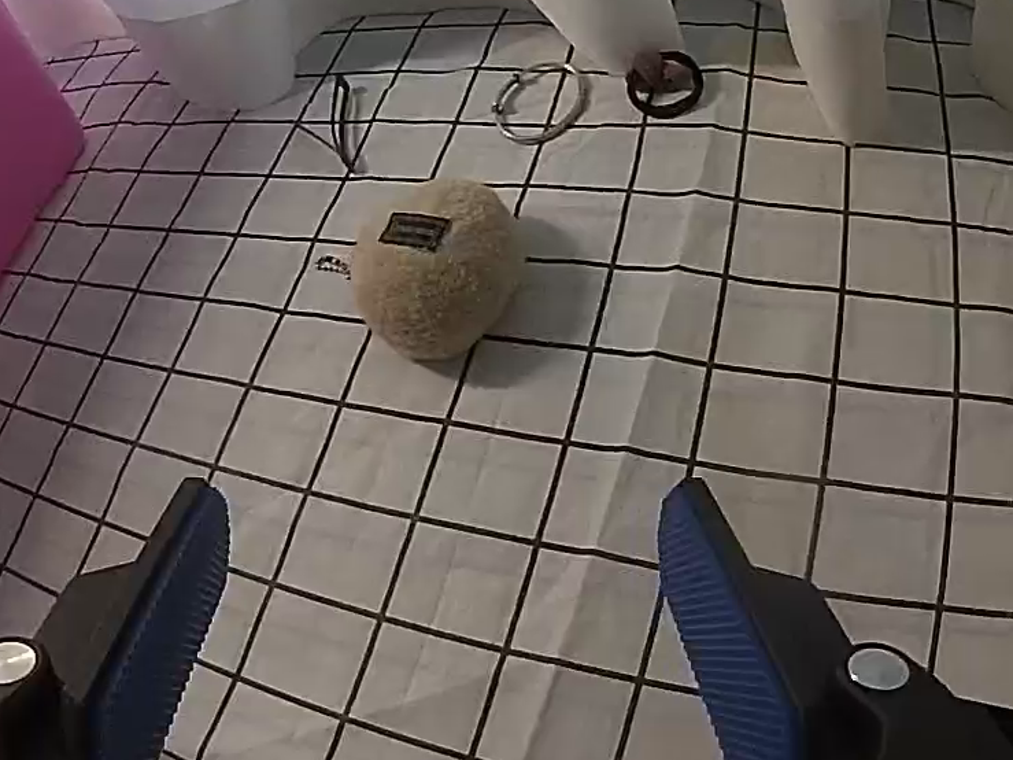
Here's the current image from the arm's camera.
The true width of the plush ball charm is 6.5 centimetres.
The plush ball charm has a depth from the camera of 31.3 centimetres.
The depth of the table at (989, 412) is 25.4 centimetres.
